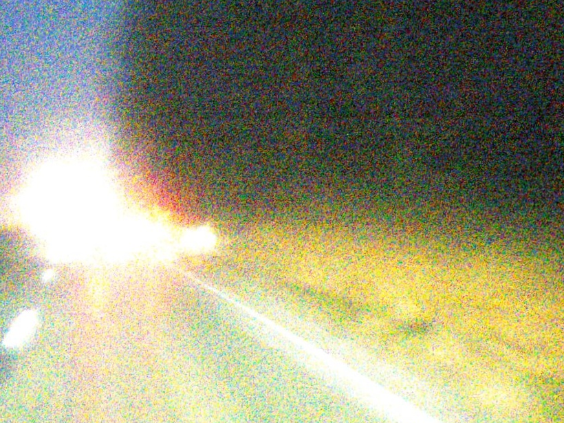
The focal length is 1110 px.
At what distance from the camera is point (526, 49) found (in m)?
19.8

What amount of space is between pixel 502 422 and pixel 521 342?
3.70m

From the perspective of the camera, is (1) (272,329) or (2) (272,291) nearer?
(1) (272,329)

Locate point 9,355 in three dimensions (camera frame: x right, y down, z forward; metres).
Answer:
(-3.28, 1.66, 13.14)

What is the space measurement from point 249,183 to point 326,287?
29.5 metres

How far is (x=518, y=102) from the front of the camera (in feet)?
65.0

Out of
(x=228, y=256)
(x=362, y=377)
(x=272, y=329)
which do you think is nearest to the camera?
(x=362, y=377)

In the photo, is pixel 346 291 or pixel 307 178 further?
pixel 307 178

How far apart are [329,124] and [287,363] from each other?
20.6m

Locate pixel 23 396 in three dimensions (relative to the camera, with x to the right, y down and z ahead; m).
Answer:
(-2.30, 1.58, 9.76)

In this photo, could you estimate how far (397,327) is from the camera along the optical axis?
14329 millimetres

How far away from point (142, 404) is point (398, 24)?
62.4 feet

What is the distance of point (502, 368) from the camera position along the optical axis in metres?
10.4

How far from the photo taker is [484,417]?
8.53 metres

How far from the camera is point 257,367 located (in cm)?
1192

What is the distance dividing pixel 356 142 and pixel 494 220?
12.0m

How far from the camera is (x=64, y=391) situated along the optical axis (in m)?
9.73

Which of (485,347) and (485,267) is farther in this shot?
(485,267)

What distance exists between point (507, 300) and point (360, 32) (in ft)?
46.5

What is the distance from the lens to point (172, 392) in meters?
10.2

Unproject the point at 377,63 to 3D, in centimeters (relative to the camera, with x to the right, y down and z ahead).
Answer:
(225, -336, 2695)

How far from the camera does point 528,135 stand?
2024 centimetres

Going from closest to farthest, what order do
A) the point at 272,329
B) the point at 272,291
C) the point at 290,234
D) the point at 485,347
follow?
the point at 485,347, the point at 272,329, the point at 272,291, the point at 290,234
